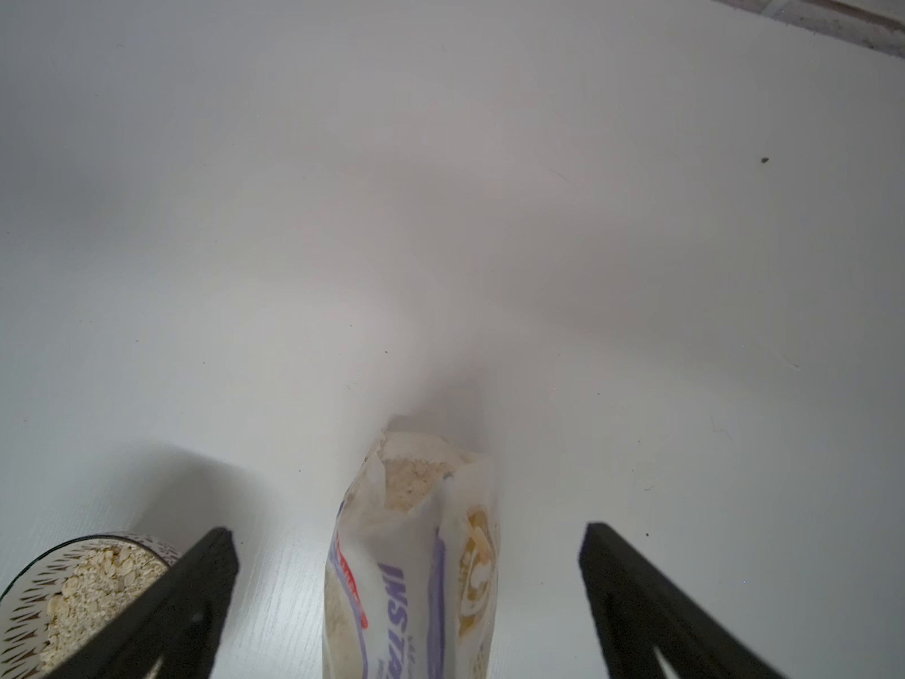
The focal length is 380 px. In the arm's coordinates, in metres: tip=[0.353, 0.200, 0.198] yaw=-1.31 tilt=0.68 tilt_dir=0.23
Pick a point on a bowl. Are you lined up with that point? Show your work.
Bowl: at (16, 630)
Where the gripper would land, going straight down: (407, 468)
Error right in the image ≈ -0.219 m
Error up in the image ≈ -0.080 m
Image right, in the arm's axes = (cos(yaw), sin(yaw)) = (cos(-1.31), sin(-1.31)) = (0.258, -0.966)
Image up, in the arm's axes = (-sin(yaw), cos(yaw)) = (0.966, 0.258)
Move = error right · image right + error up · image up = -0.219 · (0.258, -0.966) + (-0.080) · (0.966, 0.258) = (-0.134, 0.191) m
Goal = tip + move = (0.353, 0.200) + (-0.134, 0.191) = (0.219, 0.391) m
Distance to move = √((-0.134)² + 0.191²) = 0.233 m
Lined up (within 0.02 m)? 0.233 ≥ 0.02, so no
